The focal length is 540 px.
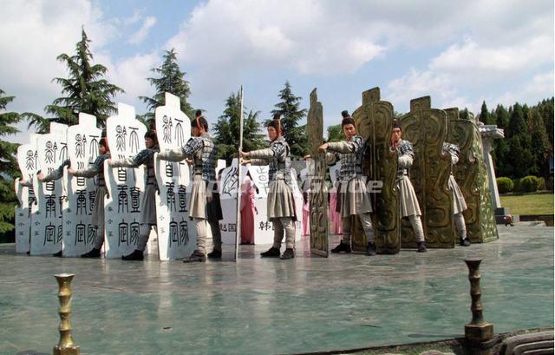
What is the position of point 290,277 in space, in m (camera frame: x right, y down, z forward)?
(0.14, 1.00, 5.41)

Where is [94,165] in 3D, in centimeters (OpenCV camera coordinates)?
(-274, -18, 807)

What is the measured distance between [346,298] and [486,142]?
13.7 metres

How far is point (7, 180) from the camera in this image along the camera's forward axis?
18562mm

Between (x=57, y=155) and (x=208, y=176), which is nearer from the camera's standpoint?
(x=208, y=176)

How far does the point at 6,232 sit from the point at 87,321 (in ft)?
55.0

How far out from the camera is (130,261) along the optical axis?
290 inches

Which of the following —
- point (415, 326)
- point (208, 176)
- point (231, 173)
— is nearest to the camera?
point (415, 326)

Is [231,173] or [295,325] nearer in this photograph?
[295,325]

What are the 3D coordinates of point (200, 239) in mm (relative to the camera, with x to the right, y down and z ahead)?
(-1034, 841, 7230)

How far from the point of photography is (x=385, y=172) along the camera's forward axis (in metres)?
7.54

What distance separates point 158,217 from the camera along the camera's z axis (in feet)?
24.1

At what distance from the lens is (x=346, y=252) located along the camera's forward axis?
26.0 feet

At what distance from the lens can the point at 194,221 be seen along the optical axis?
7508 mm

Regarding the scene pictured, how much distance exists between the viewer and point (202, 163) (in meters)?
7.30

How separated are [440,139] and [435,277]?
3.34 m

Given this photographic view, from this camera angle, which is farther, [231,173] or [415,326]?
[231,173]

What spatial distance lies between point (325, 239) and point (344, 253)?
762 millimetres

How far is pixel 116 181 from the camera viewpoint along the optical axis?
7.94 metres

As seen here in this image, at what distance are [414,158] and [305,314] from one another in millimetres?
5164

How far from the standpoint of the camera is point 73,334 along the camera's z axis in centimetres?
326

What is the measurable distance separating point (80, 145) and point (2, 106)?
12173 millimetres

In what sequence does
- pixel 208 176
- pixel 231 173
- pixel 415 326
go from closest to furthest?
1. pixel 415 326
2. pixel 208 176
3. pixel 231 173
